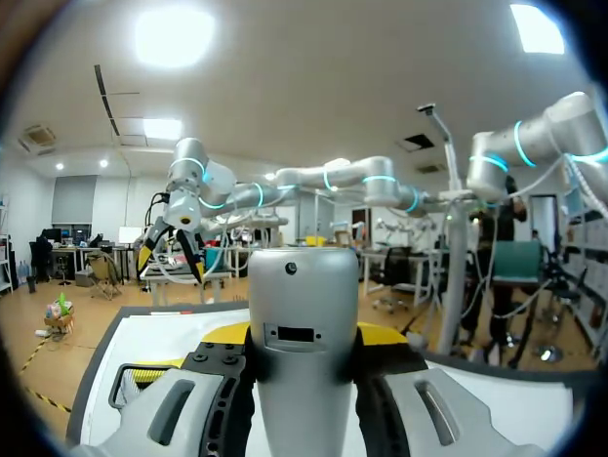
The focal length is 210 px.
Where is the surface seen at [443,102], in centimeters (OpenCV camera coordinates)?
(162.5, -151.7, 168.1)

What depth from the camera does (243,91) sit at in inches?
75.44

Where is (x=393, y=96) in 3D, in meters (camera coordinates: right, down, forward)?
(1.014, -1.533, 1.858)

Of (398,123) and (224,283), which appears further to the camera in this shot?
(224,283)

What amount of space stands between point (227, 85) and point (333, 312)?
2.493 metres

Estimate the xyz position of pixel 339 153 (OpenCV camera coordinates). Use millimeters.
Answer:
(655, -1412, 3691)

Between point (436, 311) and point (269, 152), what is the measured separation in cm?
385.1

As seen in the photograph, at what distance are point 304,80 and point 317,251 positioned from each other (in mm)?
2324

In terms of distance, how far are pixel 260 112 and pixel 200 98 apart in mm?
835

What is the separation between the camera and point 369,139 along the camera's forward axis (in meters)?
3.014

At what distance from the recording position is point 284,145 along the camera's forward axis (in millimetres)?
3468

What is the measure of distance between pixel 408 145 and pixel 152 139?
4.378 meters

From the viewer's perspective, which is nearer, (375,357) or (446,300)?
(375,357)

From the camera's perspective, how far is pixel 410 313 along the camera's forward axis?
7.558 ft

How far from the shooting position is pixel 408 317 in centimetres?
219.3

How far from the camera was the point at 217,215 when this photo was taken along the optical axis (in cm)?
62.3

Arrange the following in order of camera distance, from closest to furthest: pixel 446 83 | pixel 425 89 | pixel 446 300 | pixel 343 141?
pixel 446 300
pixel 446 83
pixel 425 89
pixel 343 141

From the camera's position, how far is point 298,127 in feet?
9.284

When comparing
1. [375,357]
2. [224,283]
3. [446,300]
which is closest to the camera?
[375,357]

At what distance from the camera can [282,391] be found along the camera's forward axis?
71mm

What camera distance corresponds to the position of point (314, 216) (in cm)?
518.3

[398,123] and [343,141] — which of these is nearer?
[398,123]

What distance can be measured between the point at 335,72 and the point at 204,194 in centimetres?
192.4
